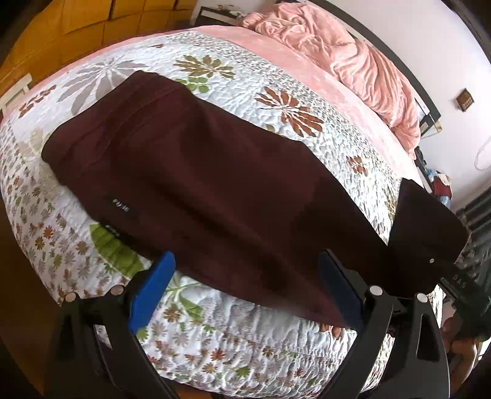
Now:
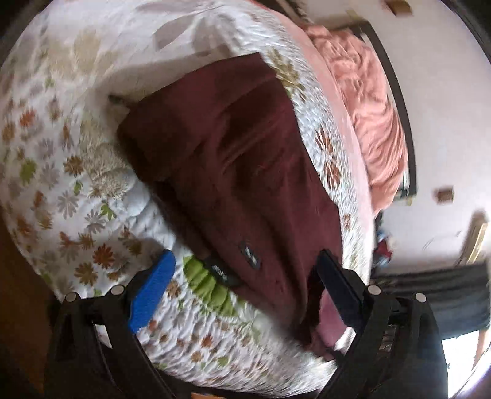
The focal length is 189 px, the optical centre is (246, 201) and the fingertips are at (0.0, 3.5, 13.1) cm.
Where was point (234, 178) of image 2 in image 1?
[109, 160]
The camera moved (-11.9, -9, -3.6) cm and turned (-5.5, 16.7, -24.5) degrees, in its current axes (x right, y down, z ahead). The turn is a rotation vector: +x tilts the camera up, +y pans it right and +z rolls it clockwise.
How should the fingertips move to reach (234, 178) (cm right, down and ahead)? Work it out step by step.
Match in image 1: (109, 160)
Lens distortion: too large to triangulate
Depth ≈ 14.1 cm
Right of the camera = (x − centre x) × depth ÷ focal length = (234 − 246) × 14.1 ÷ 189 = -0.9 cm
Down from the camera = (y − centre y) × depth ÷ focal length = (178 − 201) × 14.1 ÷ 189 = -1.7 cm
Offset = (right, down, depth) − fingertips = (-0.9, -1.7, 14.1) − (0.0, 3.5, 13.1) = (-0.9, -5.2, 1.0) cm
Is that point where the fingertips would close? no
